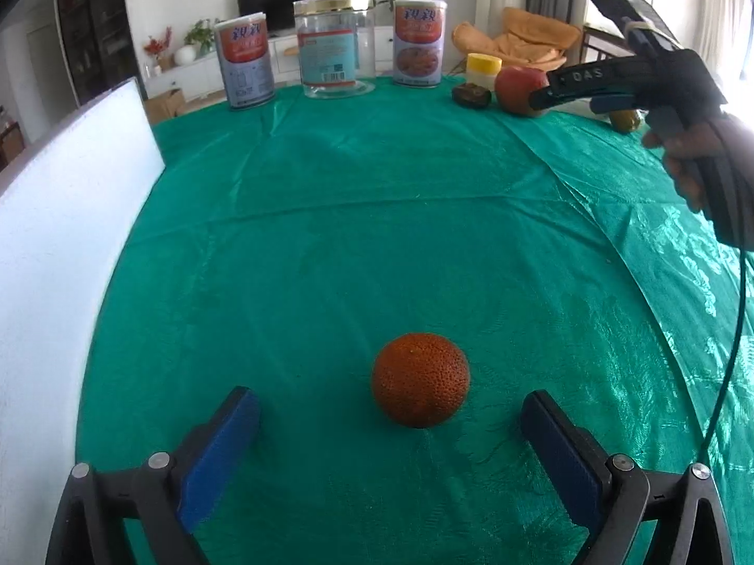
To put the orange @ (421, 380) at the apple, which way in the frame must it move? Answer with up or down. up
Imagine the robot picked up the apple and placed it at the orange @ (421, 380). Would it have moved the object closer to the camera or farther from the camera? closer
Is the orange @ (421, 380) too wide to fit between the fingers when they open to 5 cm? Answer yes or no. No
